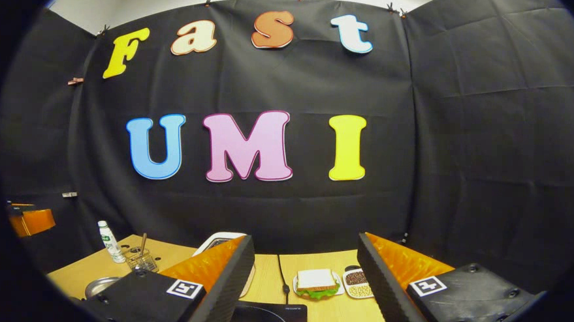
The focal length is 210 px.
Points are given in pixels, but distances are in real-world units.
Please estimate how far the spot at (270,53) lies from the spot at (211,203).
Looks like 30.0 in.
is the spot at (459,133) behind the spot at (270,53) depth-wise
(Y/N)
N
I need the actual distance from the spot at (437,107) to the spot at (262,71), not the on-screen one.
Just about 30.7 in.
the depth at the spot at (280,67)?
About 31.3 in from the camera.
